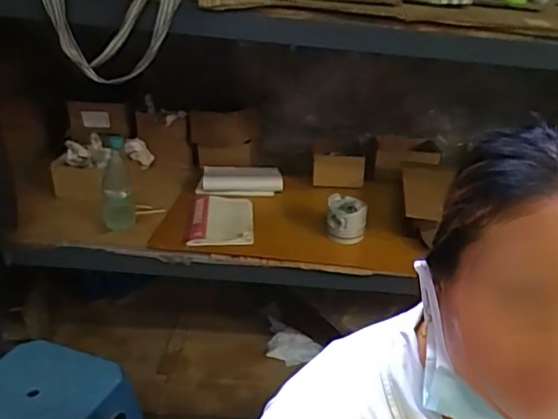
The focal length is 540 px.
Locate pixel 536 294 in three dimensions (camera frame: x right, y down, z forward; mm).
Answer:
(171, 56, 339)

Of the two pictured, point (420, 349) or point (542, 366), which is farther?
point (420, 349)

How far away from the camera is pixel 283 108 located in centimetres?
150.9

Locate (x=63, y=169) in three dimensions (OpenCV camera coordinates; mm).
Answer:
(-493, -91, 1318)

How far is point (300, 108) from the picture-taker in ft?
4.915

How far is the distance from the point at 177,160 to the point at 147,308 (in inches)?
18.69

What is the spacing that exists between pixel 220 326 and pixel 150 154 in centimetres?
53.8

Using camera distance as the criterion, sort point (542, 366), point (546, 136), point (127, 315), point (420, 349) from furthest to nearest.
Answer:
1. point (127, 315)
2. point (420, 349)
3. point (546, 136)
4. point (542, 366)

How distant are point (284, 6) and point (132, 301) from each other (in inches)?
41.93

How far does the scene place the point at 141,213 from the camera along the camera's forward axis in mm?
1289

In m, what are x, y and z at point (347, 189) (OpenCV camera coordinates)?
(0.185, -0.054, 1.425)

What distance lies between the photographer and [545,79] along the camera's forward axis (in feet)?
4.578

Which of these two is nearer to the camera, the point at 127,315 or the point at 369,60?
the point at 369,60

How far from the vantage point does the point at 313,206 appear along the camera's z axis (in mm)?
1339

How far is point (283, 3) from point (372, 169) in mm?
634

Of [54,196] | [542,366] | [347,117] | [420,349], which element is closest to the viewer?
[542,366]

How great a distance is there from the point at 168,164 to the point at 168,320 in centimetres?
48.2

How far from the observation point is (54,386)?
1.139 m

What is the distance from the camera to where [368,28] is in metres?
0.916

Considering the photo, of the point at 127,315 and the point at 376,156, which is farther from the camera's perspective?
the point at 127,315

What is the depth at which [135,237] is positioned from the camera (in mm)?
1223

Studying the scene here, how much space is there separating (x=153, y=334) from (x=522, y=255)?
57.46 inches

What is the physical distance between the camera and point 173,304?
1663mm
